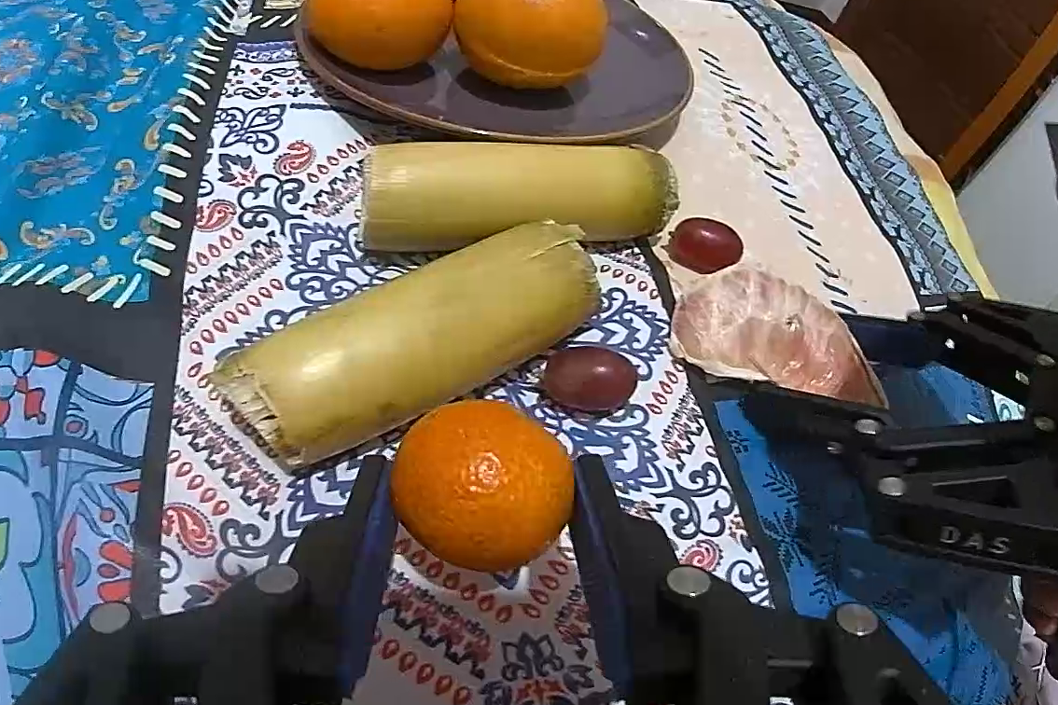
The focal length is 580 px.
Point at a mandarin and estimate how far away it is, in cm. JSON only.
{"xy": [481, 480], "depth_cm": 9.9}
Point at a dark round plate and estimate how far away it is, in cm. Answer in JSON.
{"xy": [636, 84], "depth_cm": 25.5}
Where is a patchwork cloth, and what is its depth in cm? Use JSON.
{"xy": [88, 177], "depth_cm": 18.4}
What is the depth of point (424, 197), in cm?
17.6
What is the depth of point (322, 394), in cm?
13.4
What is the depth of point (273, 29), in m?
0.244
